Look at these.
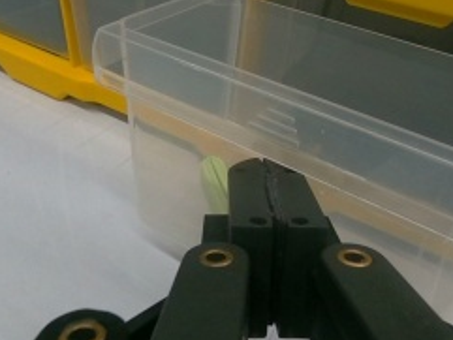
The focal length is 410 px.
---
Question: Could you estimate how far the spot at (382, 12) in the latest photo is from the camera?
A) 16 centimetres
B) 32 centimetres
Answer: A)

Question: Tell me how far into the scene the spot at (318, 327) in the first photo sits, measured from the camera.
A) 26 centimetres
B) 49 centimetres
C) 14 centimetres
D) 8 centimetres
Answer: D)

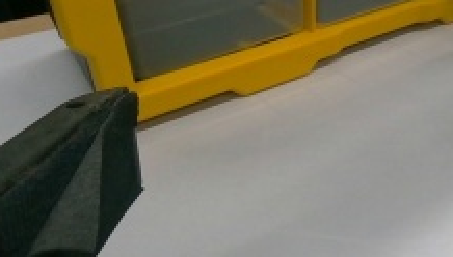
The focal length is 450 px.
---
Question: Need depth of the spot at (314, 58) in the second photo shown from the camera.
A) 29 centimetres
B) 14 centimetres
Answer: A)

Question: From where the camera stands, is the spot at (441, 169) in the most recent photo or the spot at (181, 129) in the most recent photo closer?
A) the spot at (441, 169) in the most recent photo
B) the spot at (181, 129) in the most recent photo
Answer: A)

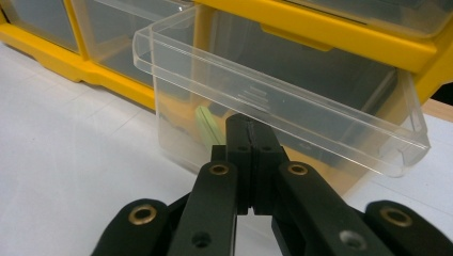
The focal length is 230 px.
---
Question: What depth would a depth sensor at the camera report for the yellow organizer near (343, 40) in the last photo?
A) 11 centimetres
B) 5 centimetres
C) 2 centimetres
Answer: A)

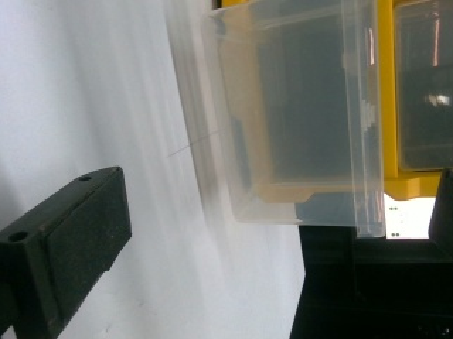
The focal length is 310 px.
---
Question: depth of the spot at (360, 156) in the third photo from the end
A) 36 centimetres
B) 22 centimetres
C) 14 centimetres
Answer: B)

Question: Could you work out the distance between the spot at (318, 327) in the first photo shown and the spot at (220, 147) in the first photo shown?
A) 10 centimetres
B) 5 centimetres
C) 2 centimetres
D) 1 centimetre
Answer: B)

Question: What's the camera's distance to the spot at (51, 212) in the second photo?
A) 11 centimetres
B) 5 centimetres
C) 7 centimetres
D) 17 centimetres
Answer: C)

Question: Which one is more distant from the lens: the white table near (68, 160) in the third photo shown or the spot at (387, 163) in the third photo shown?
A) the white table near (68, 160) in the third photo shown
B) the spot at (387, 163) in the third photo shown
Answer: A)

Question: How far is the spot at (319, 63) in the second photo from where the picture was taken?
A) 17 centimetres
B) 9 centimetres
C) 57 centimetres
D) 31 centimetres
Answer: D)

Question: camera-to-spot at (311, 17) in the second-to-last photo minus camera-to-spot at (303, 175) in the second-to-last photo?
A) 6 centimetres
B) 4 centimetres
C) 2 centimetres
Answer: B)

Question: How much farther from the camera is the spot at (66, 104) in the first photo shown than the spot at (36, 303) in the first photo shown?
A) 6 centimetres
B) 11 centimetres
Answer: B)

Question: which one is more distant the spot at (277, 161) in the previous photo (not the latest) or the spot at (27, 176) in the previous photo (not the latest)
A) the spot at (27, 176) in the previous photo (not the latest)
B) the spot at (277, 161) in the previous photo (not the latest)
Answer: A)

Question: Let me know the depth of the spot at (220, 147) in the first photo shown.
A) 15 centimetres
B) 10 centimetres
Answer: B)

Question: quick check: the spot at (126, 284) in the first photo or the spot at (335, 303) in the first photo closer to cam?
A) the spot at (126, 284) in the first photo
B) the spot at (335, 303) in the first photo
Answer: B)

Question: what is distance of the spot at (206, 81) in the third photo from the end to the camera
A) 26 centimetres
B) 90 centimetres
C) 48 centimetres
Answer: A)

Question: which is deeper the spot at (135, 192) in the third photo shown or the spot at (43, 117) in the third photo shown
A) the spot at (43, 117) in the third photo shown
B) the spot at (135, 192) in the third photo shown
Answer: A)

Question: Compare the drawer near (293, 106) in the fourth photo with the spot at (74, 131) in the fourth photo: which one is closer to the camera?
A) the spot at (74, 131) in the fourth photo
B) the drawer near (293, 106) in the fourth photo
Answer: A)

